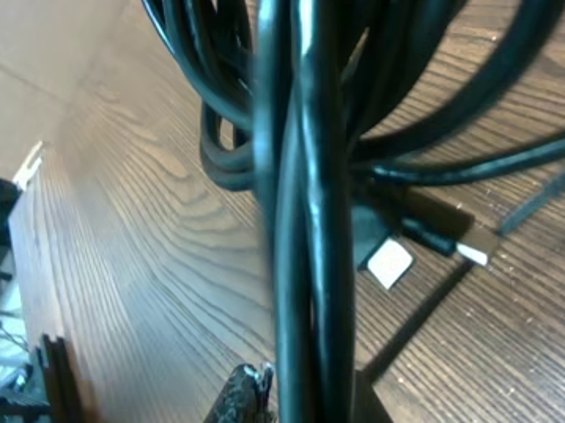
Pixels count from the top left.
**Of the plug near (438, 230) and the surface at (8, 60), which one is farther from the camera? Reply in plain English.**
The surface at (8, 60).

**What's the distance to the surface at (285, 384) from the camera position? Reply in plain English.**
71 mm from the camera.

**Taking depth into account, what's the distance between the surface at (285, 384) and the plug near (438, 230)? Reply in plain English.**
roughly 174 mm

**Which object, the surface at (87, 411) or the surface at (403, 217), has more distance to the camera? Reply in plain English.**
I think the surface at (87, 411).

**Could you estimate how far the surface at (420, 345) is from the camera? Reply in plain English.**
216 mm from the camera.

